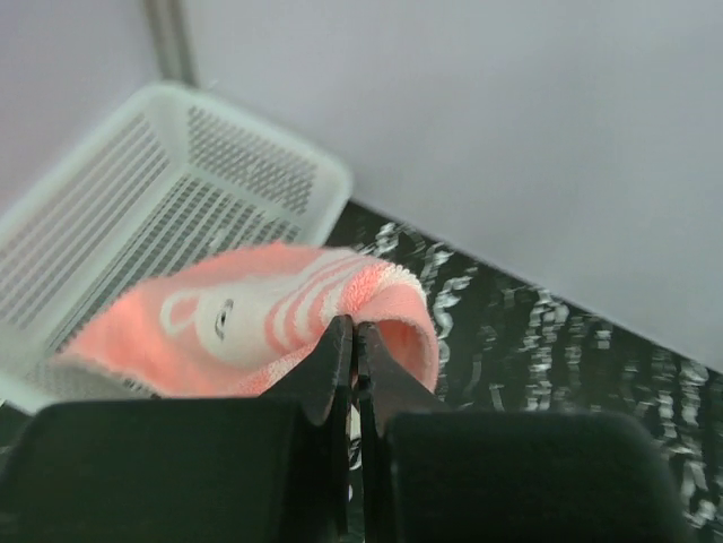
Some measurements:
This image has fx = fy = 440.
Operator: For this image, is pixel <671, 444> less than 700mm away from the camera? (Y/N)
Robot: Y
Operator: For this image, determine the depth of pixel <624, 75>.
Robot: ~336mm
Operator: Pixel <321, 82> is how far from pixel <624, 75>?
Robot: ~279mm
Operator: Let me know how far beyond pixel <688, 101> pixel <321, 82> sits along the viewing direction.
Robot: ~128mm
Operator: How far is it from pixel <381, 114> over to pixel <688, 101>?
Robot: ~268mm
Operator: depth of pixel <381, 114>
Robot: ~466mm
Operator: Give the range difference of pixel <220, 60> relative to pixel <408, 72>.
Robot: ~81mm
